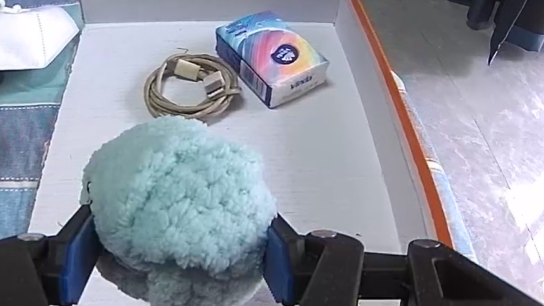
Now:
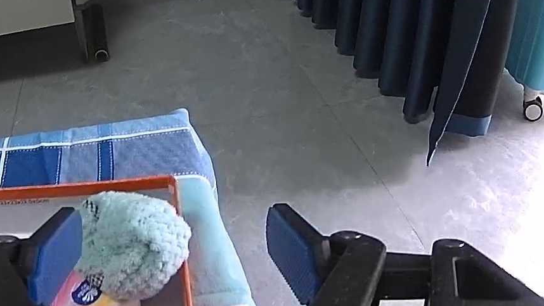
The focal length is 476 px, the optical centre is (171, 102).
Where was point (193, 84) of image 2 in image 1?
out of view
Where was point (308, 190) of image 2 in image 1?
hidden
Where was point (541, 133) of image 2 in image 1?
out of view
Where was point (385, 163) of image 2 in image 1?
[450, 57]
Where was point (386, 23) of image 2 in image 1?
out of view
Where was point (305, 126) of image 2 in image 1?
[378, 14]
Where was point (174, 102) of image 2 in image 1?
out of view
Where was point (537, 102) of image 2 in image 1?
out of view
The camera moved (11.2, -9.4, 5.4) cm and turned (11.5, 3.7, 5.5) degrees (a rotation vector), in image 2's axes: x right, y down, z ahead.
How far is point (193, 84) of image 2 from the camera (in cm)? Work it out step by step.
In image 1: out of view, so can't triangulate
Estimated depth ≈ 125.3 cm
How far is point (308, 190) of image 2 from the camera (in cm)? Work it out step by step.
In image 1: hidden, so can't triangulate
Estimated depth ≈ 89.3 cm
